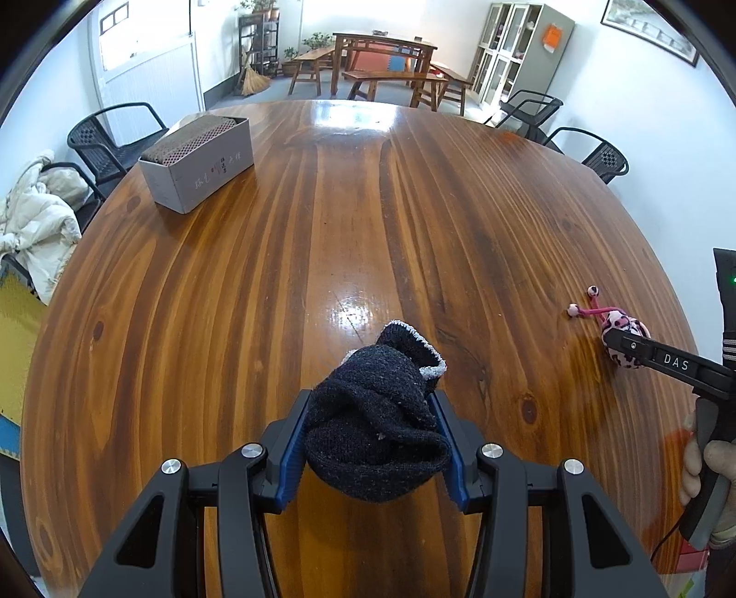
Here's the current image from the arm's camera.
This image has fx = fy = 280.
Distance (the grey box located at (198,158), point (441,325)):
25.7 cm.
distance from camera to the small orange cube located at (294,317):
Not in the image.
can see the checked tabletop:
No.
black knit sock pixel:
(375,428)
wooden tabletop pixel:
(359,221)
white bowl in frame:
No.
